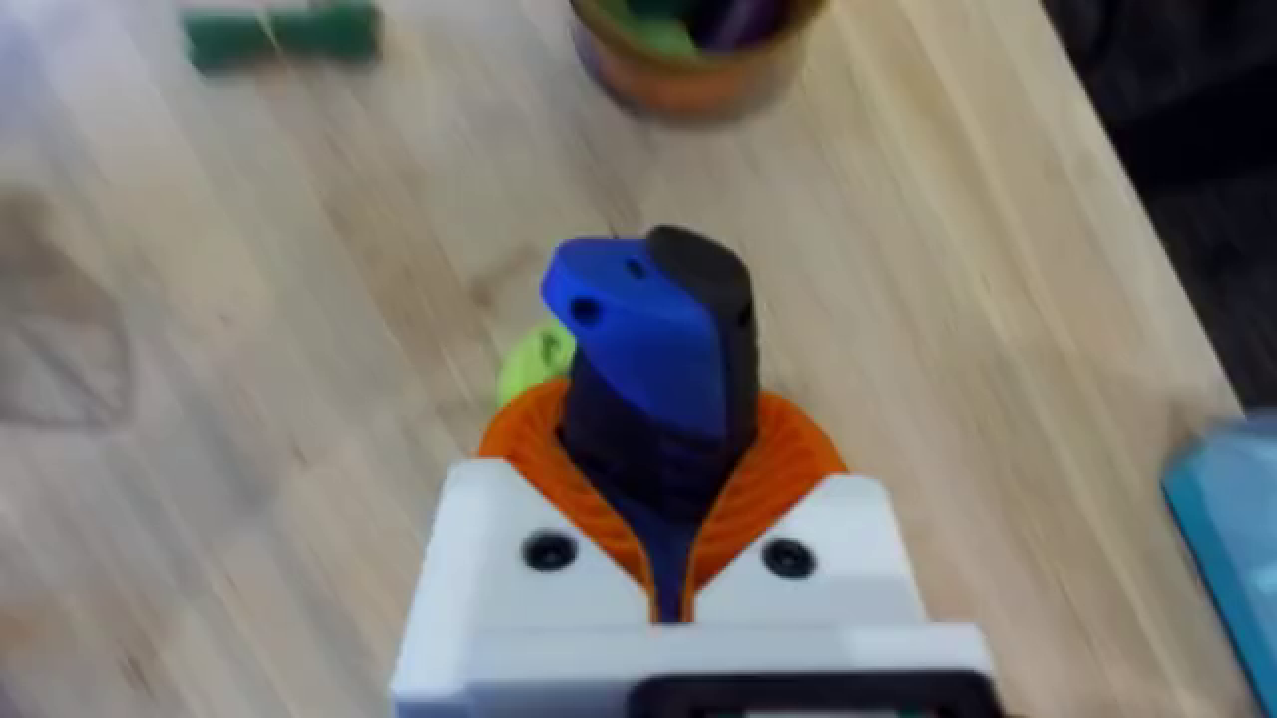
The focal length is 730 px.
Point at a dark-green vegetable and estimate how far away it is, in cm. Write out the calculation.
Pixel: (280, 32)
Edge pixels: (188, 42), (379, 30)
Size in pixels = √((379 - 188)² + (42 - 30)²) = 191 px
True size ≈ 10.3 cm
Depth = focal length × true size / size in pixels = 730 × 10.3 / 191 = 39.4 cm
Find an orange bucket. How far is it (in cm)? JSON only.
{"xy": [687, 68], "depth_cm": 39.7}
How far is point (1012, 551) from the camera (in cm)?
49.4
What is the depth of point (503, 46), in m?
0.442
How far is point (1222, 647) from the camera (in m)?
0.524
